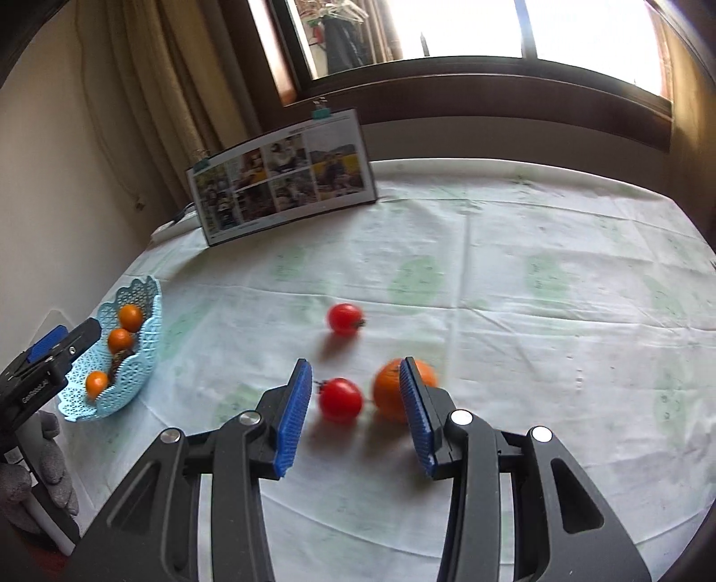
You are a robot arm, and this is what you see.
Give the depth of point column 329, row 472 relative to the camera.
It's 0.142 metres away.

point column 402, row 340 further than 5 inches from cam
Yes

